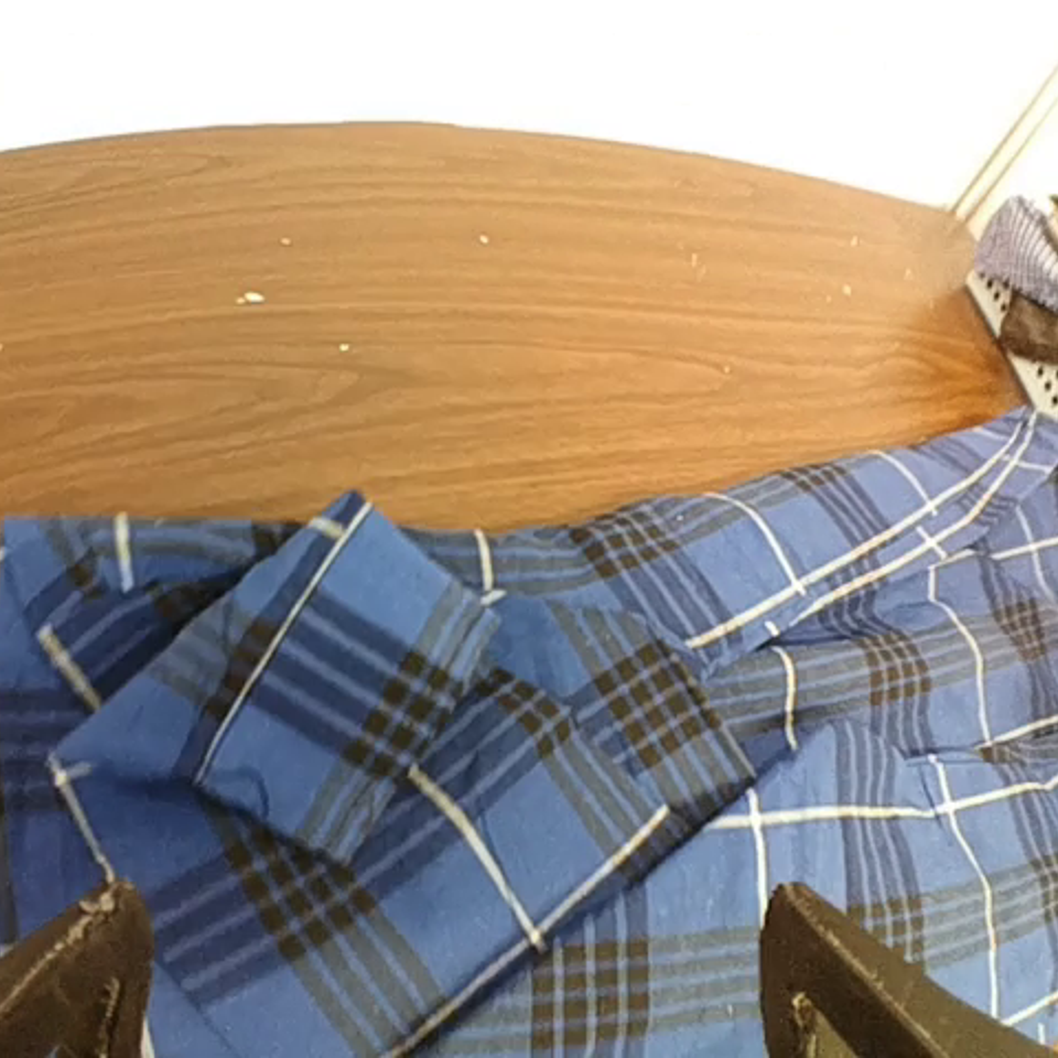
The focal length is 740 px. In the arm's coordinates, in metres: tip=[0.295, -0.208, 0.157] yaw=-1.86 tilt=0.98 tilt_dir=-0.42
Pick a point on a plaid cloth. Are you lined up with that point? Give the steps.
Plaid cloth: at (435, 792)
Spot straight below the gripper: (370, 942)
Gap right in the picture ≈ 0.018 m
Gap up in the picture ≈ 0.047 m
Picture right, in the arm's axes = (cos(yaw), sin(yaw)) = (cos(-1.86), sin(-1.86)) = (-0.285, -0.958)
Picture up, in the arm's axes = (-sin(yaw), cos(yaw)) = (0.958, -0.285)
Move = gap right · picture right + gap up · picture up = 0.018 · (-0.285, -0.958) + 0.047 · (0.958, -0.285) = (0.040, -0.031) m
Goal = tip + move = (0.295, -0.208) + (0.040, -0.031) = (0.335, -0.239) m
Distance to move = √(0.040² + (-0.031)²) = 0.051 m
Lined up (within 0.02 m)? 0.051 ≥ 0.02, so no
